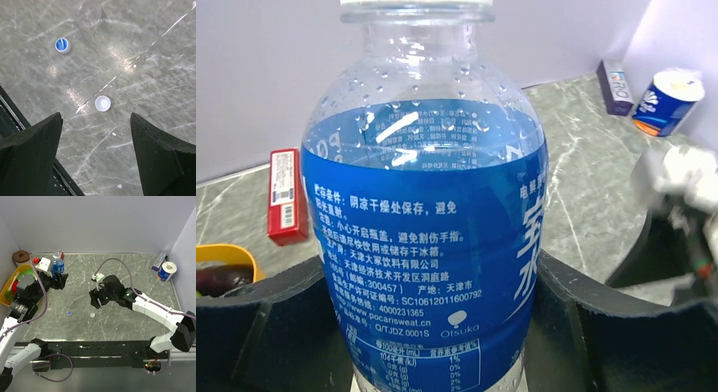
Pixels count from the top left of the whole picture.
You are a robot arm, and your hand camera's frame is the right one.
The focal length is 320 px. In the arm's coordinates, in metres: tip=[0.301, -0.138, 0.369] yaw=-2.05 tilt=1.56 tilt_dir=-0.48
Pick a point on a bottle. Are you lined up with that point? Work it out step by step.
Bottle: at (424, 213)
Where the gripper would land if lowered vertically: (441, 376)
Error right in the picture ≈ -0.002 m
Error up in the picture ≈ -0.044 m, ignoring height (the point only appears above the landing spot because of the viewpoint)
Picture right, in the arm's axes = (cos(yaw), sin(yaw)) = (cos(-2.05), sin(-2.05)) = (-0.461, -0.887)
Picture up, in the arm's axes = (-sin(yaw), cos(yaw)) = (0.887, -0.461)
Move = error right · picture right + error up · picture up = -0.002 · (-0.461, -0.887) + (-0.044) · (0.887, -0.461) = (-0.038, 0.022) m
New position = tip + move = (0.301, -0.138) + (-0.038, 0.022) = (0.263, -0.116) m
Distance to move = √((-0.038)² + 0.022²) = 0.044 m
Lined up (within 0.02 m)? 0.044 ≥ 0.02, so no
